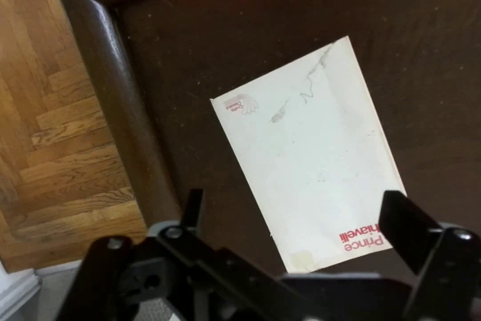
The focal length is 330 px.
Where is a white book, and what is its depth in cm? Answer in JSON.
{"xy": [297, 117], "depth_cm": 28.8}
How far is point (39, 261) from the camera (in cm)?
128.3
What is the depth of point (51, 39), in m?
1.019
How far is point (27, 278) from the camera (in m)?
1.271
